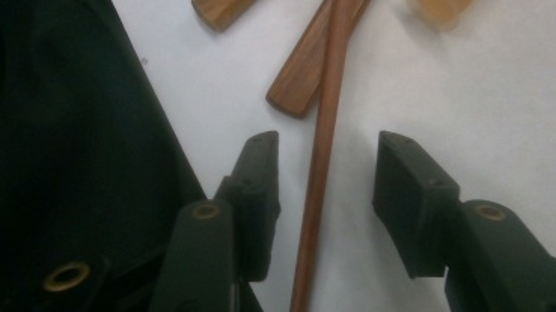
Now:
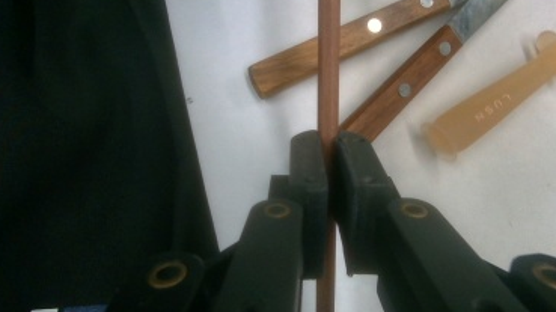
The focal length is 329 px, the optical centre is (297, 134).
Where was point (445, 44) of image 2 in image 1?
out of view
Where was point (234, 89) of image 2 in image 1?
[186, 34]
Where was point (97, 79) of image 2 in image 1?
[66, 81]
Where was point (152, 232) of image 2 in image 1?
[162, 222]
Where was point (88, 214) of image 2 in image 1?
[91, 218]
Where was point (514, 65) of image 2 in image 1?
out of view
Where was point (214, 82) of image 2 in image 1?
[164, 33]
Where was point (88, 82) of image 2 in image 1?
[58, 86]
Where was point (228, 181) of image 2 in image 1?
[205, 134]
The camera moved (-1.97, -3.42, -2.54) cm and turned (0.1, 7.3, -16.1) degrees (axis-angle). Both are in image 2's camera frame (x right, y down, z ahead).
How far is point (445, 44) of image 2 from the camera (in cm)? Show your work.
In image 1: out of view, so can't triangulate
Depth ≈ 14.7 cm
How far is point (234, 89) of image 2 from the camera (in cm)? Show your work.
In image 1: (186, 34)
Lens distortion: small
Without the rotation = (186, 34) rotated by (-0.1, -7.3, 16.1) degrees = (172, -4)
Disparity in y = -4 - 89 = -93 px
Pixels from centre = -4 - 134 = -138 px
Depth = (focal length × move down - pixels from centre × move ahead) / disparity = (329 × (-3.42) - (-138) × (-2.54)) / (-93) = (-1125.18 - 350.52) / (-93) = -1475.7 / (-93) = 15.9 cm
